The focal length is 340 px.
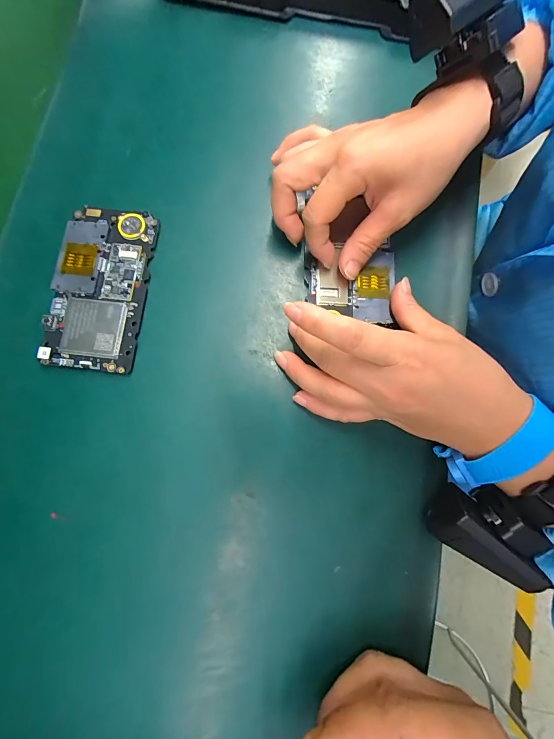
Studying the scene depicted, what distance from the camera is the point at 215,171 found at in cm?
30.4

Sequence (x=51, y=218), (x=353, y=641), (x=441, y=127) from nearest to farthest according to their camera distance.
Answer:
(x=441, y=127) → (x=353, y=641) → (x=51, y=218)

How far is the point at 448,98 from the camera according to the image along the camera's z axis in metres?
0.209

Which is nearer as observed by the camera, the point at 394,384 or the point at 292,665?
the point at 394,384

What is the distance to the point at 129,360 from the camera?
0.242m

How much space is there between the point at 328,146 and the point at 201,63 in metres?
0.190

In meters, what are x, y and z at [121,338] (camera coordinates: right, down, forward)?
(-0.111, -0.022, 0.243)

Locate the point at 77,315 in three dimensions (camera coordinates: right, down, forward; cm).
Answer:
(-14.3, -3.9, 24.4)

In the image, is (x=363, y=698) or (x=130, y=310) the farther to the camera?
(x=130, y=310)

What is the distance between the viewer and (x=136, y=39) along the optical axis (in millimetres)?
291

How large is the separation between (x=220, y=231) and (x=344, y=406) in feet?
0.657

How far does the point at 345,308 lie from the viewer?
0.828ft

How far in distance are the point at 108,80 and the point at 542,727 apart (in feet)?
4.700

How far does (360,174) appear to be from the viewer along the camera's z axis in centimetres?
20.1

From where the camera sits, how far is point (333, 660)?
0.219 metres

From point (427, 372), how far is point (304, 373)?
0.076 meters

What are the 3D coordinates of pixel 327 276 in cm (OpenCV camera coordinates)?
(3.8, -7.0, 25.6)

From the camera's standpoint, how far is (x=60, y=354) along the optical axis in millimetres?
240

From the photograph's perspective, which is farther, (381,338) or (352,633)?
(352,633)

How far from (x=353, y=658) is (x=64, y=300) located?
1.023 feet

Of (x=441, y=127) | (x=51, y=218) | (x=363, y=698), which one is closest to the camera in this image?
(x=363, y=698)

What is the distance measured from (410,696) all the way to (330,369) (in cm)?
17.6

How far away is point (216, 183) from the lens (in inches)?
12.01
